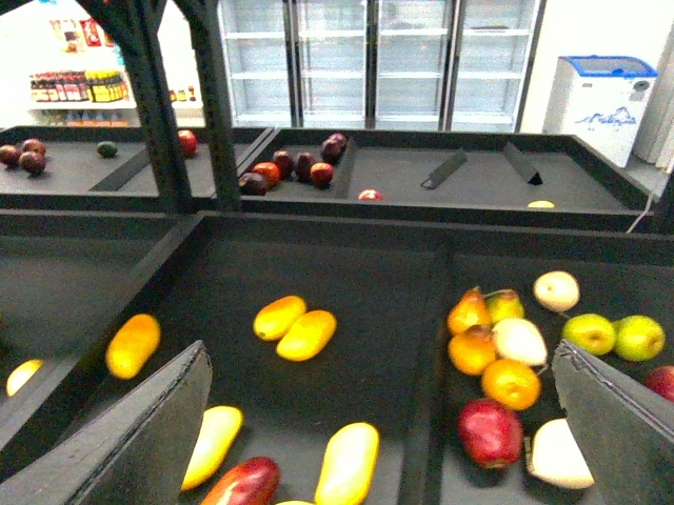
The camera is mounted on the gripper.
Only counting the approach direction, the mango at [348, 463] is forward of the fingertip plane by 22.8 centimetres.
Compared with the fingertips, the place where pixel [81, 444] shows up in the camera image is lower.
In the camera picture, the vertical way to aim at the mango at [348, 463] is down.
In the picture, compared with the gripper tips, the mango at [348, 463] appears lower.
